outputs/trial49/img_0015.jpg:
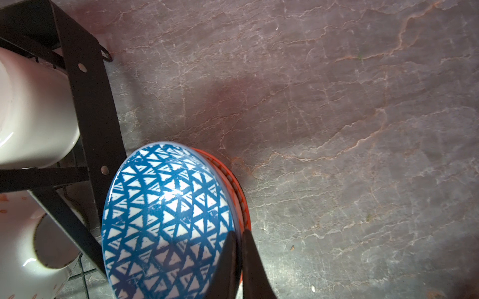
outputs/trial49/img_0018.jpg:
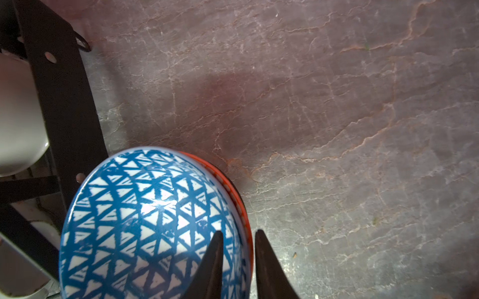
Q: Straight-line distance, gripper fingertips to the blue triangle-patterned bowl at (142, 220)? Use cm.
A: 7.5 centimeters
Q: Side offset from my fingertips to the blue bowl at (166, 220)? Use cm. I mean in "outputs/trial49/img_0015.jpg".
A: 6.1 centimeters left
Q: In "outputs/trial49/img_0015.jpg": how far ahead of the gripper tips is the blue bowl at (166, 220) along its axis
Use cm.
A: 4.5 centimeters
